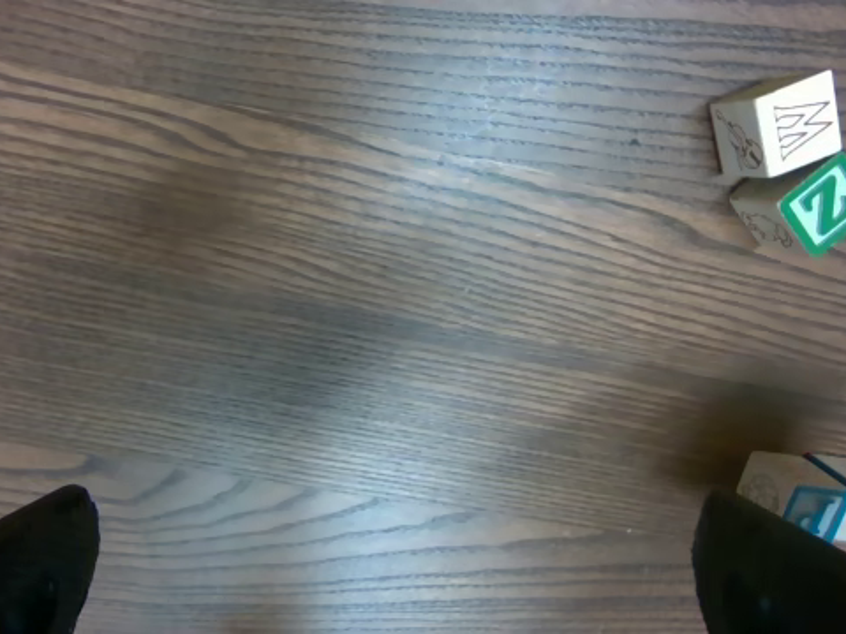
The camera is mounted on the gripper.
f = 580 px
Prompt: In gripper terms, how much left/right and up/down until the tool tip points at the whitish marked block located at (x=776, y=122)? Measure in centimeters. Roughly is fine. Use signs: + is left and down.
Response: [-14, -5]

Prompt: How far off is the whitish marked block located at (x=776, y=122) from whoever took this picture? Measure in centimeters. Roughly is fine.
Response: 21

